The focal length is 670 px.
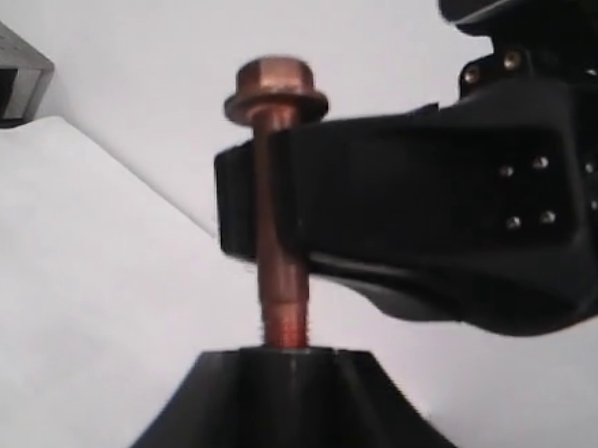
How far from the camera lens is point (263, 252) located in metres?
0.117

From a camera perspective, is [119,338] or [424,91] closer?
[119,338]

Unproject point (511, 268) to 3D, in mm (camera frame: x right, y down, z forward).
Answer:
(43, 9, 137)

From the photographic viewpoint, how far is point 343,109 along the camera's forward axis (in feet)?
2.412

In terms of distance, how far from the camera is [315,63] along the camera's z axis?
2.408 ft

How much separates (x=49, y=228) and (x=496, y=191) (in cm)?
59.5

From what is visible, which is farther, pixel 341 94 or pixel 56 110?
pixel 56 110

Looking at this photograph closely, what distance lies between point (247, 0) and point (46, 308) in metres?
0.398

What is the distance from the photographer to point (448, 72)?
0.686 m

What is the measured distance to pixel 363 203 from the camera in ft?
0.406

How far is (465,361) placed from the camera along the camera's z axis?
745 mm

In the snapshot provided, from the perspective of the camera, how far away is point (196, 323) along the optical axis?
0.665 metres

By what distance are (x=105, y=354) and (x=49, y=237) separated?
6.03 inches

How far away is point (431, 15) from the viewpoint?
678 mm

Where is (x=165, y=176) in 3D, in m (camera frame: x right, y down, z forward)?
(-0.168, -0.060, 0.838)

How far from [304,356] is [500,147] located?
0.062 metres

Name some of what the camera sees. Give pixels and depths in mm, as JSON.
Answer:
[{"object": "copper-coloured flanged bolt", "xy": [279, 263], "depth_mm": 116}, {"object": "black sleeve", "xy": [282, 447], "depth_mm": 103}]

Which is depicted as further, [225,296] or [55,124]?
[55,124]
